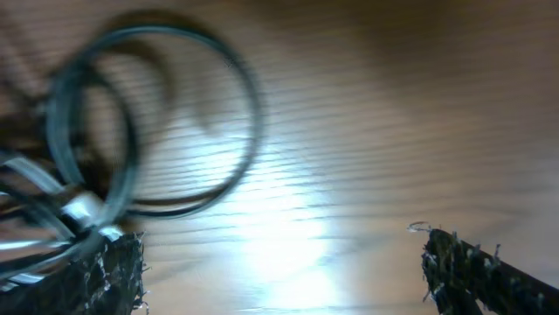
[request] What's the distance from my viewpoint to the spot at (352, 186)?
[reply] approximately 159mm
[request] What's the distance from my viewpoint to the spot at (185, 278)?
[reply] approximately 183mm
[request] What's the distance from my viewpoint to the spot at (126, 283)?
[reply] approximately 87mm
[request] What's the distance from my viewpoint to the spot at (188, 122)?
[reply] approximately 142mm
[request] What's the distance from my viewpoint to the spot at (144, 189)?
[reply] approximately 156mm
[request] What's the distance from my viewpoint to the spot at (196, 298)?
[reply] approximately 191mm
